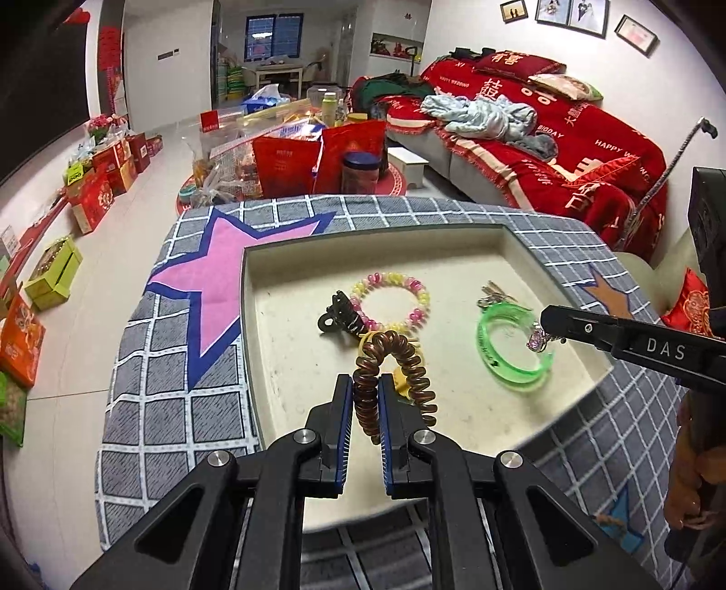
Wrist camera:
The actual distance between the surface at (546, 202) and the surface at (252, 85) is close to 5.643m.
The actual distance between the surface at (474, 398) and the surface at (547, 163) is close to 1.582m.
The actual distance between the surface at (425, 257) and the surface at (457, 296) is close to 0.056m.
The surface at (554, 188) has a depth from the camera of 0.863m.
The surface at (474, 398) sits 0.187m from the camera.
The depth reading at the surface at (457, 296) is 0.253m.
